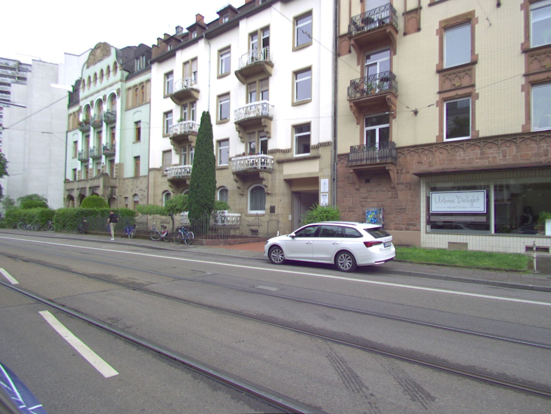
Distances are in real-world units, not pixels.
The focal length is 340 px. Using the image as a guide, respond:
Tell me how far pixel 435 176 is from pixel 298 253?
30.5 ft

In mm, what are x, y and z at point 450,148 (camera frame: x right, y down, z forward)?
(8345, -2702, 16287)

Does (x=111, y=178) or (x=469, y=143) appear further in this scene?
(x=111, y=178)

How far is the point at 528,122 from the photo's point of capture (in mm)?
14406

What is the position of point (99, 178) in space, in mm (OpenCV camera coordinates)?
(-17705, -2810, 34720)

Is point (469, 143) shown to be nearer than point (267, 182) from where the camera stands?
Yes

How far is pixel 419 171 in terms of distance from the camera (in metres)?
16.5

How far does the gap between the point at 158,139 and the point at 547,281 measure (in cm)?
3027

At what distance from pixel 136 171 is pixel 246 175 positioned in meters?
16.5

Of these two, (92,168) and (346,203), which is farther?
(92,168)

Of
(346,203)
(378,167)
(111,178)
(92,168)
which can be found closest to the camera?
(378,167)

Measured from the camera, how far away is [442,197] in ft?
53.8

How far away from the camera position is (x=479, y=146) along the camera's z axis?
15.5m

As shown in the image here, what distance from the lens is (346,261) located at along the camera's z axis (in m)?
10.2

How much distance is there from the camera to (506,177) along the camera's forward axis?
1480cm

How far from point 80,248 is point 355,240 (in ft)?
42.8

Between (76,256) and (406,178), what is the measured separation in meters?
15.2

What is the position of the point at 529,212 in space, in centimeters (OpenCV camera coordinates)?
(1363, 30, 1826)

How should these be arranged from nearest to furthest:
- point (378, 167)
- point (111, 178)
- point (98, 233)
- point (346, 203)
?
point (378, 167), point (346, 203), point (98, 233), point (111, 178)

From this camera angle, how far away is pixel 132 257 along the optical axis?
520 inches

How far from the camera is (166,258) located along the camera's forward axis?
495 inches

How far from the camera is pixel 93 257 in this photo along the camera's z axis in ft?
41.1

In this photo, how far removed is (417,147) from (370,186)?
3.11 m
